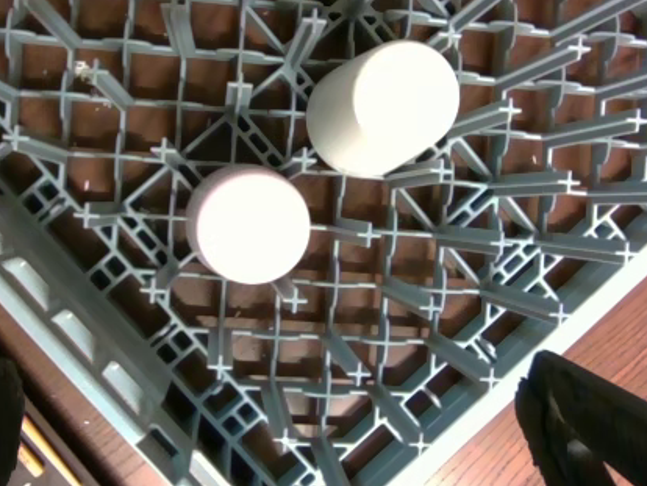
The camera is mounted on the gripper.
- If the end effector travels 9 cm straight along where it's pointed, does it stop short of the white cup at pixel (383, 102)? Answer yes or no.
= Yes.
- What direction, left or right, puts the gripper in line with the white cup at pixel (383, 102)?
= right
